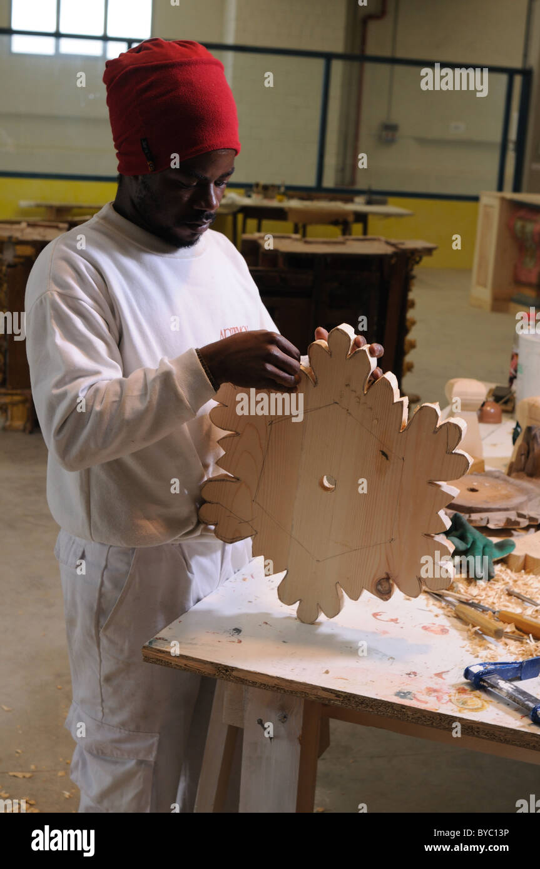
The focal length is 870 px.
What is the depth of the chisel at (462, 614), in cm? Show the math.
Endpoints: (427, 590), (503, 635)
Actual size ≈ 15.7 cm
Size in pixels = √((503 - 427)² + (635 - 590)²) = 88 px
Distance from the camera = focal length · actual size / size in pixels = 870 · 15.7 / 88 = 155.2 cm
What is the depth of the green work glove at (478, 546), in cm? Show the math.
Endpoints: (450, 514), (515, 547)
Actual size ≈ 15.2 cm
Size in pixels = √((515 - 450)² + (547 - 514)²) = 73 px
Distance from the camera = focal length · actual size / size in pixels = 870 · 15.2 / 73 = 181.2 cm
